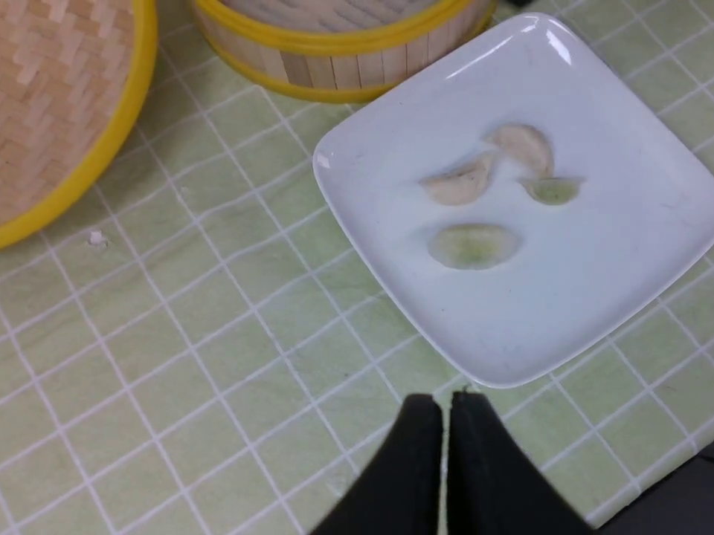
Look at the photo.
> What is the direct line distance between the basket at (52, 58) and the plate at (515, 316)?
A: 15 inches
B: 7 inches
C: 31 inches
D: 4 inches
A
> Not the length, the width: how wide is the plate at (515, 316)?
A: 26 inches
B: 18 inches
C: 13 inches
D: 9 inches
D
